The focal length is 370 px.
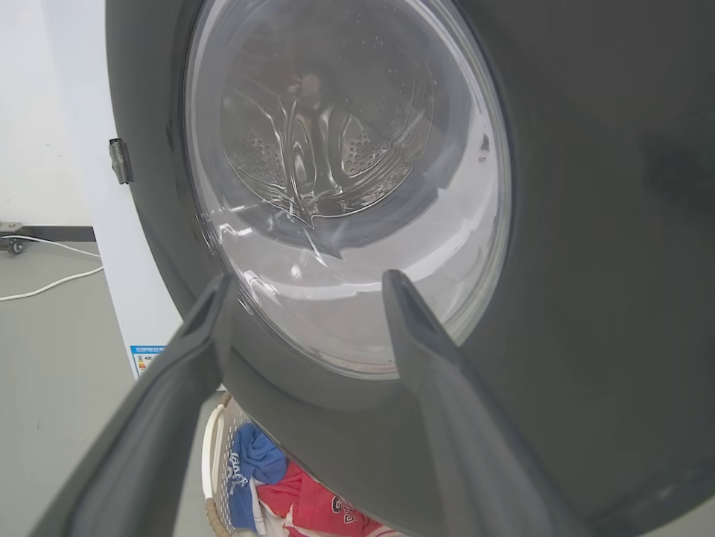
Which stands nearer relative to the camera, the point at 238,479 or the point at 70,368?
the point at 238,479

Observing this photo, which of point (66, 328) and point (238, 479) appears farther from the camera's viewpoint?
point (66, 328)

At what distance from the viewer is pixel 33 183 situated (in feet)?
2.971

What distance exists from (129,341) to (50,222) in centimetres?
73.6

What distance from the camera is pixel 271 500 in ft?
1.554

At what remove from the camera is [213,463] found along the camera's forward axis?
0.419 meters

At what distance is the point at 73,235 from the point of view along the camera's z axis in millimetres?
1005

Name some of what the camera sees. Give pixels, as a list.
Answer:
- clear window (343, 187)

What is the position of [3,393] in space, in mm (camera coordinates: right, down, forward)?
(-639, 228, 596)

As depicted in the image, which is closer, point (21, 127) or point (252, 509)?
point (252, 509)

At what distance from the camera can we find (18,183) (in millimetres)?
895

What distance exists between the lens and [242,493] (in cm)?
48.0

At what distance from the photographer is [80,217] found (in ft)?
3.211

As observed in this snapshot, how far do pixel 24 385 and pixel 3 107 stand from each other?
68.7 cm

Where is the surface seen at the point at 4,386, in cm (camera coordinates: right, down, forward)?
(-64.9, 22.0, 60.8)

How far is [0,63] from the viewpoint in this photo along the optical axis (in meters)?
0.737

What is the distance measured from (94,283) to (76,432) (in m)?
0.443

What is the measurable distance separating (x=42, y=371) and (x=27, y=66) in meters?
0.703
